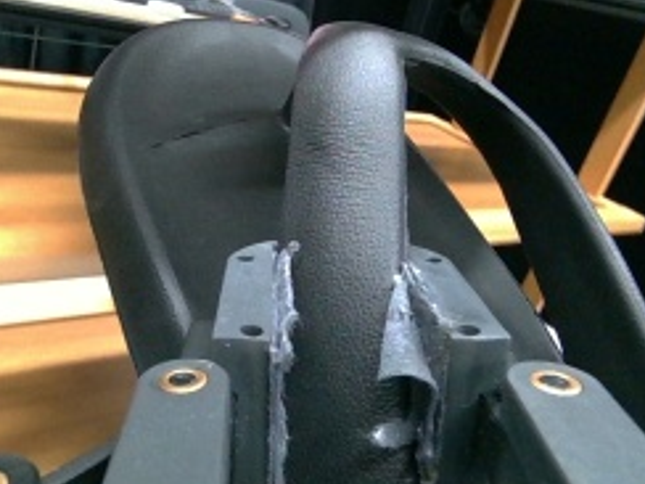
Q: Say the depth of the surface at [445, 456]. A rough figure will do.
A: It's about 8 centimeters away.
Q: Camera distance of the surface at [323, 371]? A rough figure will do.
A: 9 centimeters or so.
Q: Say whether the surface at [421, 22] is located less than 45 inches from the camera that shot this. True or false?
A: false
